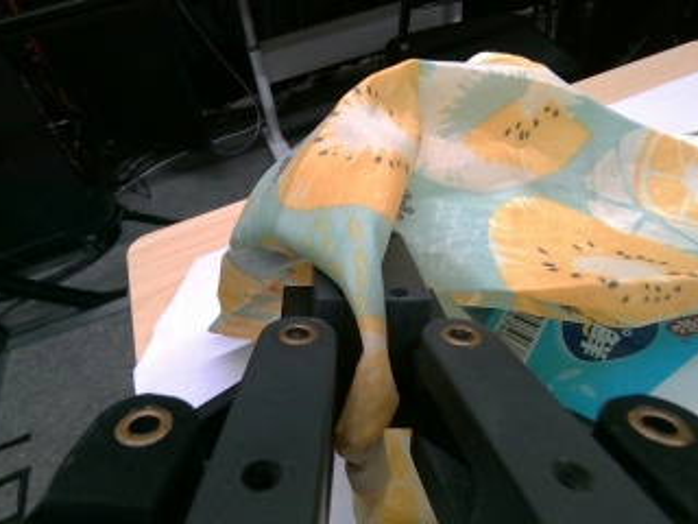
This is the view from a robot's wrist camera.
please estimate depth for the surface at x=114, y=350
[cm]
Estimated at 119.6 cm.
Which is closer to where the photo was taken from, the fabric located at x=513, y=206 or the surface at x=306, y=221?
The surface at x=306, y=221, I think.
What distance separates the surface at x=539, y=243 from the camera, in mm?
138 mm or so.
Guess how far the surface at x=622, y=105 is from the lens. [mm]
That's 541 mm.
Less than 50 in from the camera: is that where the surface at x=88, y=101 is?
no
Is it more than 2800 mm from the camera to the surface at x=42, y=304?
no
